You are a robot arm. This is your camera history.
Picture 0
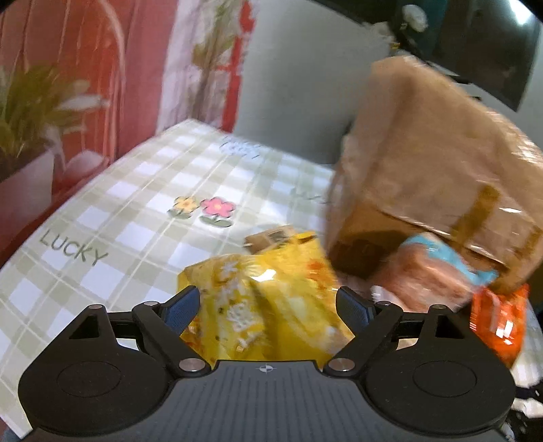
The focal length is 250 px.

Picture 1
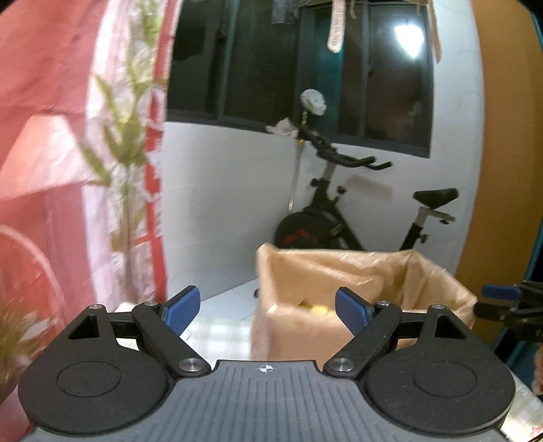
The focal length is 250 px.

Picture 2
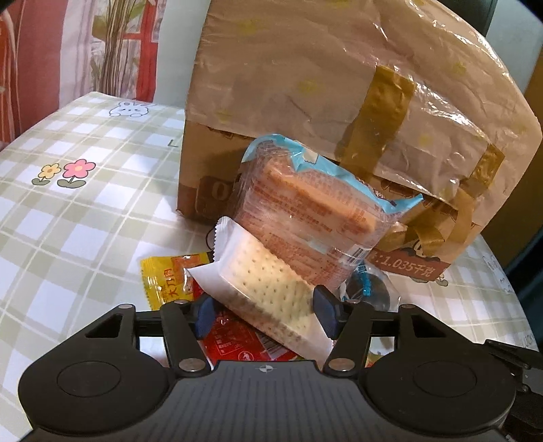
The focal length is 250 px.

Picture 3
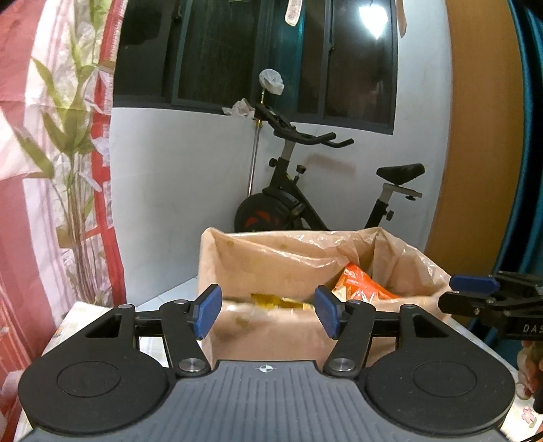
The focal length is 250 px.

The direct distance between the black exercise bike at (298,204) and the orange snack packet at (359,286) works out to 102.9cm.
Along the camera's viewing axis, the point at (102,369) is 4.9cm out.
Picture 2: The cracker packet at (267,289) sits 13.3cm from the camera.
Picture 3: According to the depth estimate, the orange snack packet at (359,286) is 35.0cm from the camera.
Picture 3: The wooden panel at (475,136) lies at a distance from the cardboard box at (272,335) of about 86.1cm.
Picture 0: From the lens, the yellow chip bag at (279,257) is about 16.7cm away.
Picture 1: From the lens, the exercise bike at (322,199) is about 142.0cm away.
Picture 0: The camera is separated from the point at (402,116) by 16.5cm.
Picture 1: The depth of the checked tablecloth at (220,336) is 49.3cm.
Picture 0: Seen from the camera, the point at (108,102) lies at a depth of 29.6cm.
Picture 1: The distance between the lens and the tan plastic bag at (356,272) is 42.1cm.
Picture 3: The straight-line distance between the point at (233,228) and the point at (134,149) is 89.8cm.
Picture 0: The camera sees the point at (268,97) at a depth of 110.6cm.
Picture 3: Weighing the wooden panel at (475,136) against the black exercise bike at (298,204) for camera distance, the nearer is the wooden panel.
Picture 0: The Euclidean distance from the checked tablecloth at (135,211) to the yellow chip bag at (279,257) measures 19.2cm.
